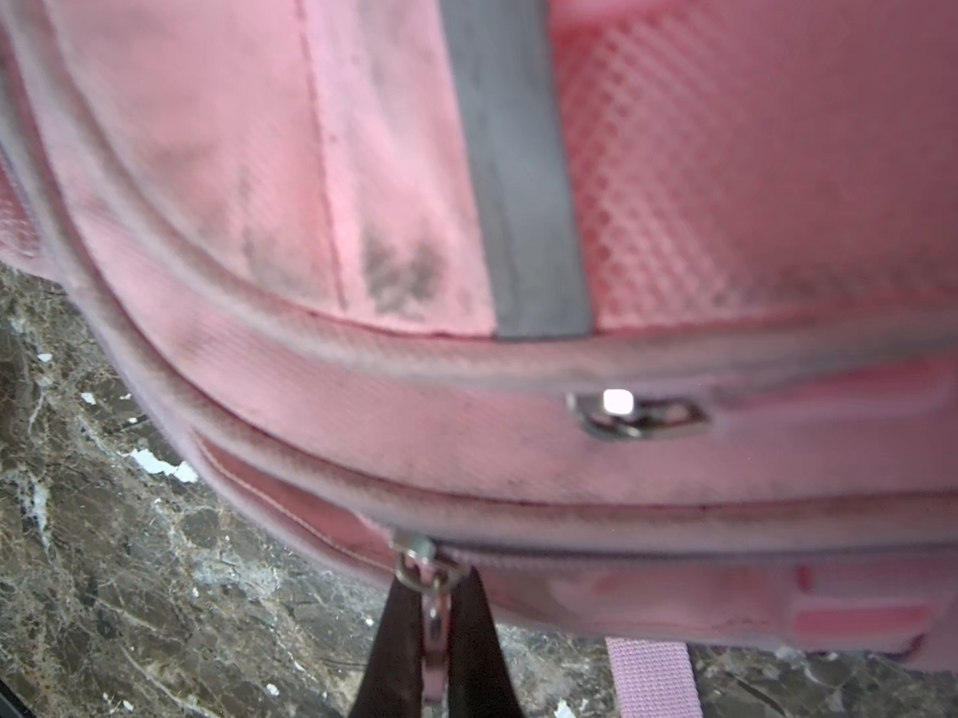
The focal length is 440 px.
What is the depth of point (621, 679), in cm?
15.5
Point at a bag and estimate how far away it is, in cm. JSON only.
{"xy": [600, 175], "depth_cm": 4.8}
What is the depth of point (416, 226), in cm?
5.3
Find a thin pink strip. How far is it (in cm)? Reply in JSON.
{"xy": [653, 672], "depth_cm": 15.3}
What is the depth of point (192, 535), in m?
0.18
